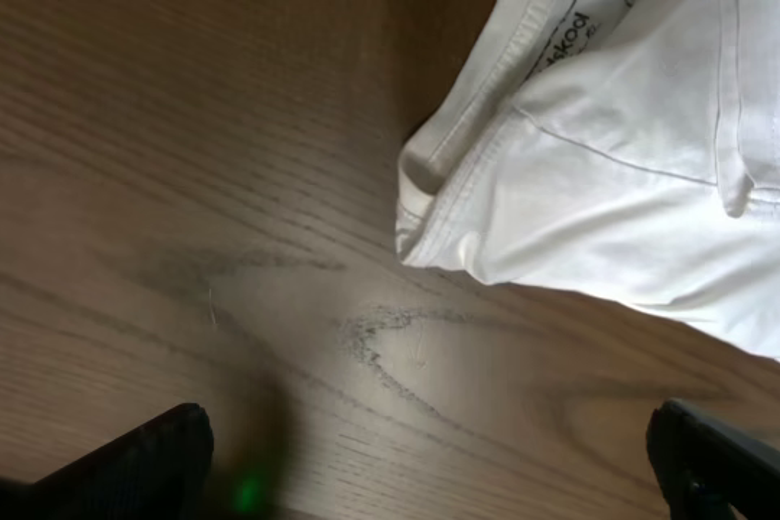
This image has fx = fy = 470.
With respect to the gripper, is the creased T-shirt at pixel (644,165) located on the left or on the right?
Pretty sure it's right.
How far must I push the gripper forward so the fingertips line up with the creased T-shirt at pixel (644,165) in cm?
11.9 centimeters forward.
To aim the TCP right at the creased T-shirt at pixel (644,165), is that up or down in the image?
Shift up, then it points at the creased T-shirt at pixel (644,165).
